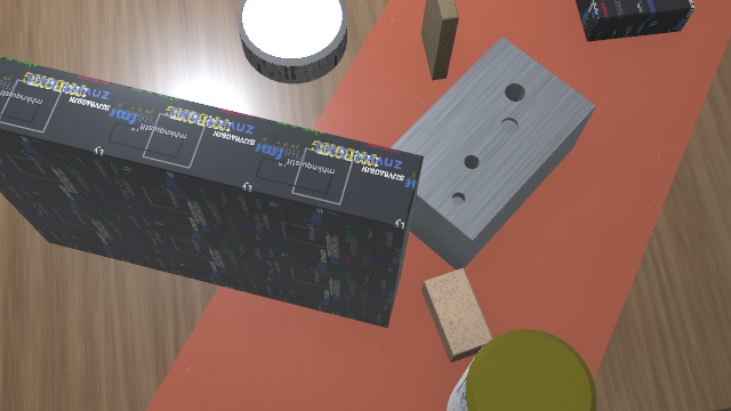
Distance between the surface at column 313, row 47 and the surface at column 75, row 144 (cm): 26
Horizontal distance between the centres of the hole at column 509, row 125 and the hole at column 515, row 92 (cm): 3
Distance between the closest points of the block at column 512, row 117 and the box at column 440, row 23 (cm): 3
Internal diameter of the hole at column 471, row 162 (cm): 1
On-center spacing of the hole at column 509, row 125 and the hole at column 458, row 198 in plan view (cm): 7
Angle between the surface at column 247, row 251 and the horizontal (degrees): 90
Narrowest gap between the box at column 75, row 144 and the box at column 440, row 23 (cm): 16
